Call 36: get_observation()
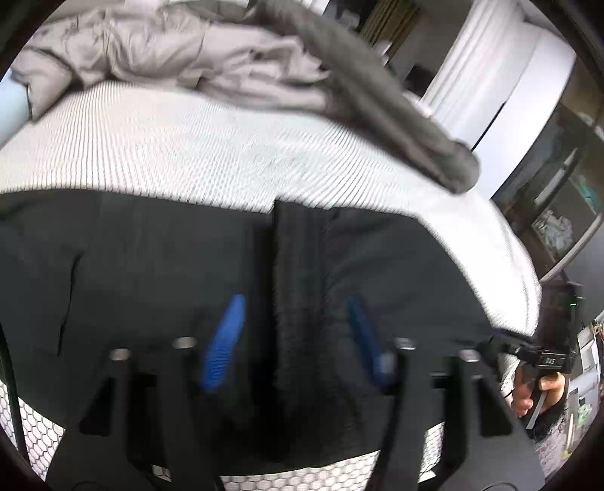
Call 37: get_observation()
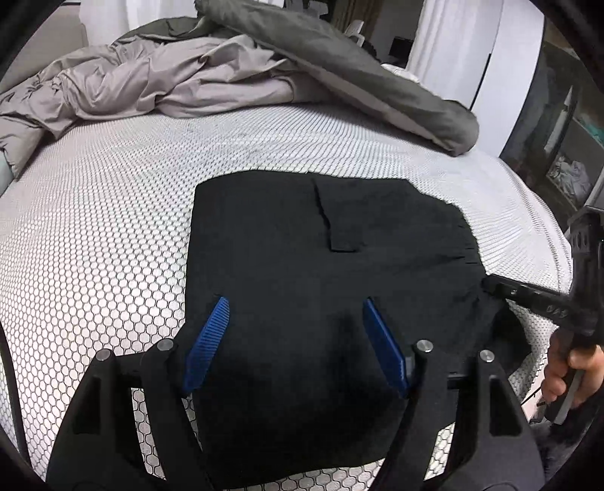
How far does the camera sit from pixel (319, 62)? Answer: 456 millimeters
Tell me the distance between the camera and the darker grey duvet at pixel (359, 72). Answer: 441 millimeters
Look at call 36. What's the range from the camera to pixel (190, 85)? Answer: 464 millimeters
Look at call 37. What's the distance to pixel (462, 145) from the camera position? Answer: 491 millimeters
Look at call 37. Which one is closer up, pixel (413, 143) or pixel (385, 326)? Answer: pixel (385, 326)
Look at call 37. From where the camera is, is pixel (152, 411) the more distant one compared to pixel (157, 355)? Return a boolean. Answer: false
